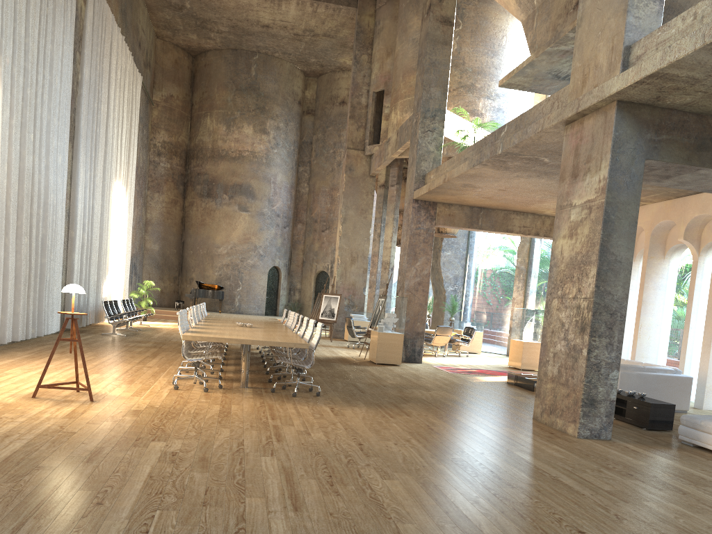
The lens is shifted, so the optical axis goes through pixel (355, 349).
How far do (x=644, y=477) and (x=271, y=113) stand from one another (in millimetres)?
24815

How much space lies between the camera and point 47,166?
40.4 feet

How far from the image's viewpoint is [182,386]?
8328 mm

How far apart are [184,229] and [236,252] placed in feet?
9.94

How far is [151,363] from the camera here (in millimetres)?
10505

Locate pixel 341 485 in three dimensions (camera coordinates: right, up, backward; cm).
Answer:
(-11, -101, -453)

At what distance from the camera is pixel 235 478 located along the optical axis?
4.48 metres

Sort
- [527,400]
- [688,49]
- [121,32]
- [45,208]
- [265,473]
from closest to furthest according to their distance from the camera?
[265,473] → [688,49] → [527,400] → [45,208] → [121,32]

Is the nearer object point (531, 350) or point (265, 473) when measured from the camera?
point (265, 473)

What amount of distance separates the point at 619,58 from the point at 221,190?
71.6 ft

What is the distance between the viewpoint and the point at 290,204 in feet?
92.6

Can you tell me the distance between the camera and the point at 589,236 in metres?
7.18

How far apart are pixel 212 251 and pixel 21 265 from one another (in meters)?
15.9

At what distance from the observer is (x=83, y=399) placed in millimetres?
6896

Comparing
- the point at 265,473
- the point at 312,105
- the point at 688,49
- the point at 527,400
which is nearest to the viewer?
the point at 265,473

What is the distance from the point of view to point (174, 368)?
1013 cm

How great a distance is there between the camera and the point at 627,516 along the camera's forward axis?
14.4ft

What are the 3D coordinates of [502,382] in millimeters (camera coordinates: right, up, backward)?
(2917, -660, -12177)

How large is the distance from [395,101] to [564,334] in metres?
13.2

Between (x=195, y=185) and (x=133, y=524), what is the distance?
2564 centimetres

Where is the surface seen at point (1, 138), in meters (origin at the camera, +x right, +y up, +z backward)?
(-5.76, 3.43, -9.93)

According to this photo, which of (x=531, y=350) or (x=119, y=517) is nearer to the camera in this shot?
(x=119, y=517)

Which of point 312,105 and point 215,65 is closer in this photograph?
point 215,65
